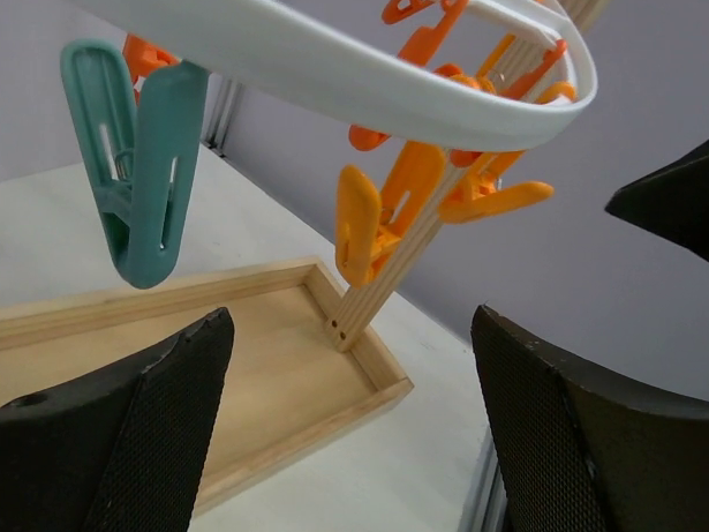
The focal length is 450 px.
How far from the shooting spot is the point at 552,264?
2.332ft

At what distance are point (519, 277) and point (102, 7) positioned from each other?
0.742m

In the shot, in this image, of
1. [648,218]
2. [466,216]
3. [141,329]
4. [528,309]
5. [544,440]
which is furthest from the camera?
[528,309]

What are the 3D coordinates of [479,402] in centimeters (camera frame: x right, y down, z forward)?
(19.0, 20.8, 68.5)

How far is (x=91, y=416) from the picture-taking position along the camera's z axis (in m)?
0.072

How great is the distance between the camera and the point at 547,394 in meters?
0.093

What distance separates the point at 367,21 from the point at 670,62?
0.416 metres

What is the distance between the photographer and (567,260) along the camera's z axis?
2.286 ft

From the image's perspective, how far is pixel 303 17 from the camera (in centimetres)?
8.0

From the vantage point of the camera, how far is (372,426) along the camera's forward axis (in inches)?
22.25

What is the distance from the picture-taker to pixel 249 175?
90.3cm

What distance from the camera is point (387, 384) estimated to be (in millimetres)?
582

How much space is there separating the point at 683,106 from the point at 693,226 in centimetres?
42.2

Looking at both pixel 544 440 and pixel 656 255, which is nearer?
pixel 544 440

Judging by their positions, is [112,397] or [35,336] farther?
[35,336]

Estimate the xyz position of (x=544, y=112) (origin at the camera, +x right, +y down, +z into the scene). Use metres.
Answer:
(0.057, -0.046, 0.134)

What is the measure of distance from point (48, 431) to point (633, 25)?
703mm

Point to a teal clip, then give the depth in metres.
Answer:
(138, 158), 0.098 metres
